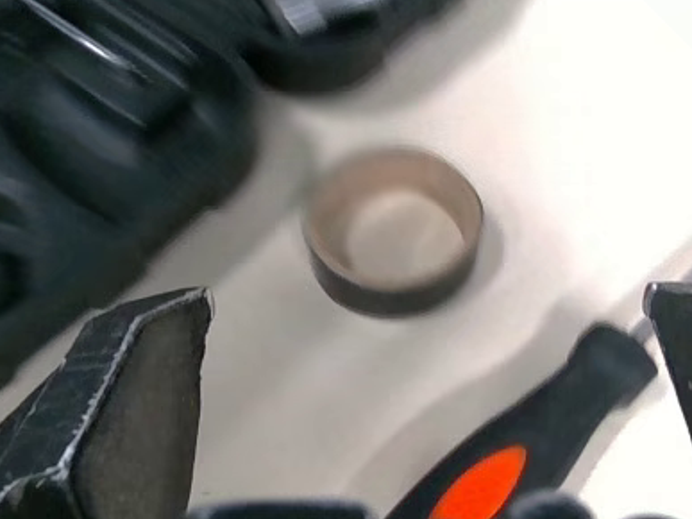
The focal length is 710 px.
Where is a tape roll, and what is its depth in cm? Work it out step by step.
Position in the image: (367, 176)
Edge pixels: (304, 231), (481, 231)
Size in the image = 481 - 304 = 177 px
True size ≈ 5.1 cm
Depth = focal length * true size / size in the image = 710 * 5.1 / 177 = 20.5 cm
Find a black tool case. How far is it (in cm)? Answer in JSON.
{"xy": [6, 176], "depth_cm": 20.3}
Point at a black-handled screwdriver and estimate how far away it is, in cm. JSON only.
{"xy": [530, 444], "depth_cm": 17.8}
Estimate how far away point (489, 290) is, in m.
0.202
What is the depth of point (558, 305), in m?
0.198
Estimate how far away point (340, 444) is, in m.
0.180
